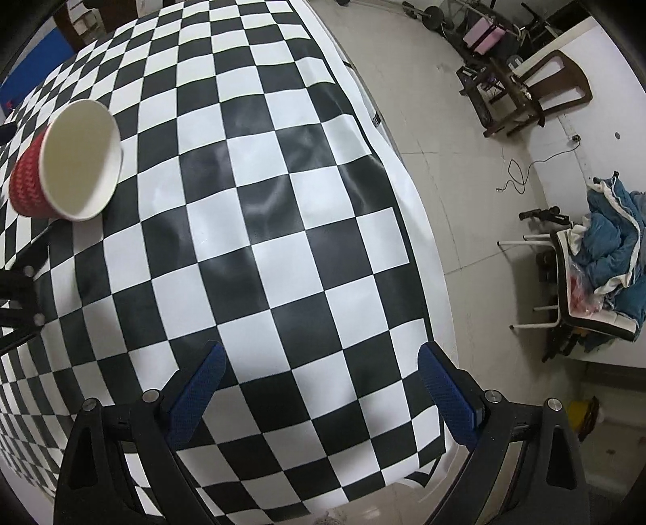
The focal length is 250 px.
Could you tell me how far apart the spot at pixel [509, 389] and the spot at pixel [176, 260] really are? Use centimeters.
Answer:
175.7 centimeters
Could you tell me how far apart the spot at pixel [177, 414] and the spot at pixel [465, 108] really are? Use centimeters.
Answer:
186.2 centimeters
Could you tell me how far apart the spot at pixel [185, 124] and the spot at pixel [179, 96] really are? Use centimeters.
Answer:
4.0 centimeters
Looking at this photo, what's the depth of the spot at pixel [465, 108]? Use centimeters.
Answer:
115.9 centimeters
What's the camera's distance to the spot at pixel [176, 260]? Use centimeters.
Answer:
14.8 centimeters
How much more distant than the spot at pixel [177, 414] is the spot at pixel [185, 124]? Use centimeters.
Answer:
9.1 centimeters
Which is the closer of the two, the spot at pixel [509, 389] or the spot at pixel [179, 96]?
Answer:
the spot at pixel [179, 96]
